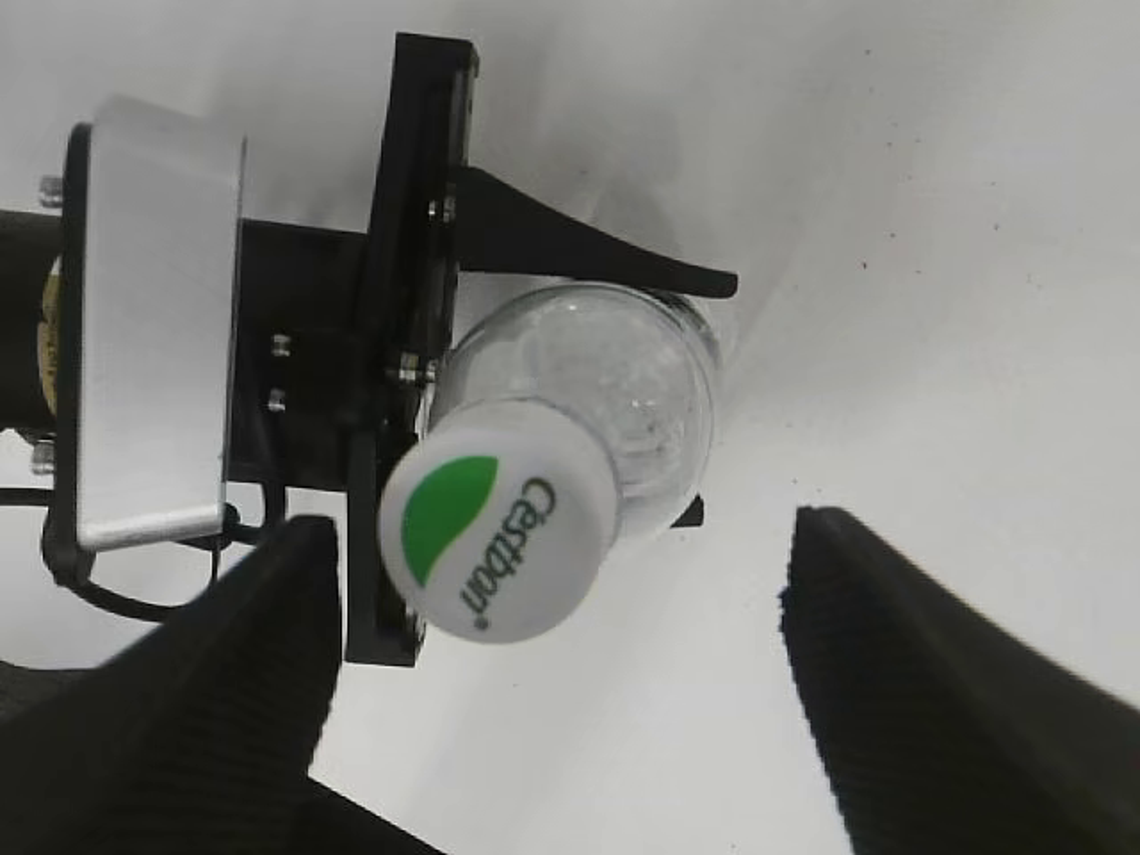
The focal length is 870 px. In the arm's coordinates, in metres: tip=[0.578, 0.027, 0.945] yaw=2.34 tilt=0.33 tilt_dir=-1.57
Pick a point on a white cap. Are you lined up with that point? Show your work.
White cap: at (501, 517)
Going straight down, the gripper lands at: (565, 578)
Gap right in the picture ≈ -0.008 m
Gap up in the picture ≈ 0.009 m
Picture right, in the arm's axes = (cos(yaw), sin(yaw)) = (cos(2.34), sin(2.34)) = (-0.696, 0.718)
Picture up, in the arm's axes = (-sin(yaw), cos(yaw)) = (-0.718, -0.696)
Move = gap right · picture right + gap up · picture up = -0.008 · (-0.696, 0.718) + 0.009 · (-0.718, -0.696) = (-0.001, -0.012) m
New position = tip + move = (0.578, 0.027) + (-0.001, -0.012) = (0.577, 0.015) m
Length of the move = √((-0.001)² + (-0.012)²) = 0.012 m
Lined up (within 0.02 m)? 0.012 < 0.02, so yes
